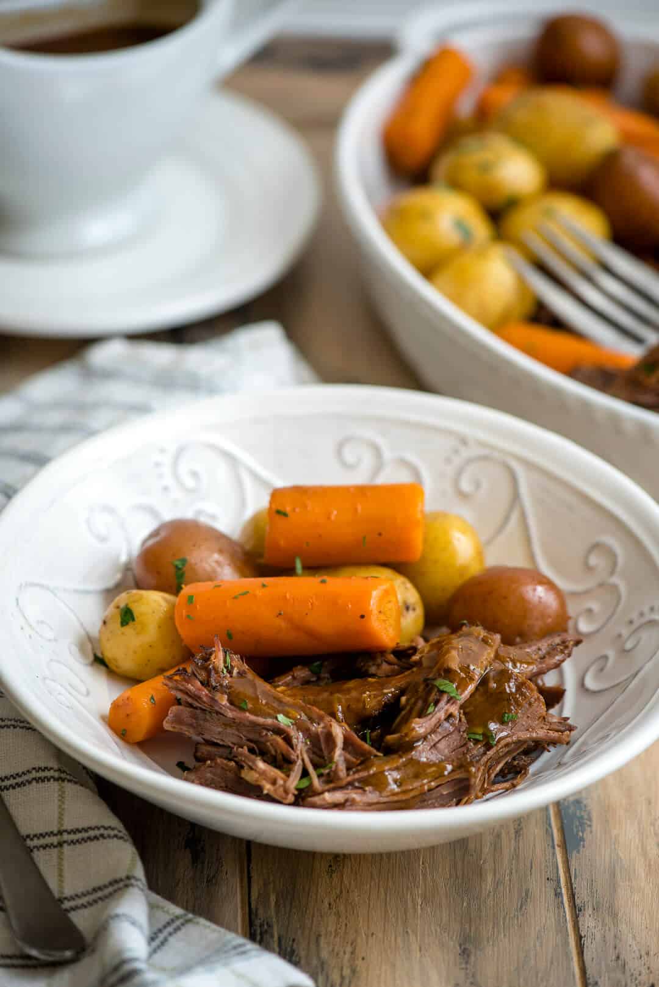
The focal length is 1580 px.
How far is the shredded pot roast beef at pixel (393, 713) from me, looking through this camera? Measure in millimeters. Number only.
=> 429
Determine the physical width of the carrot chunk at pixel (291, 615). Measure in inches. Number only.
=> 0.9
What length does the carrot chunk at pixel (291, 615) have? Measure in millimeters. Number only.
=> 63
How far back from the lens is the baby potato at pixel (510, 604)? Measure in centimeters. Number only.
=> 46.0
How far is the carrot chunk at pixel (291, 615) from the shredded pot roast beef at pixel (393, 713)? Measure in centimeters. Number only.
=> 4.0
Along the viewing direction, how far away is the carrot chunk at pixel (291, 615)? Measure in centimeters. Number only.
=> 44.3
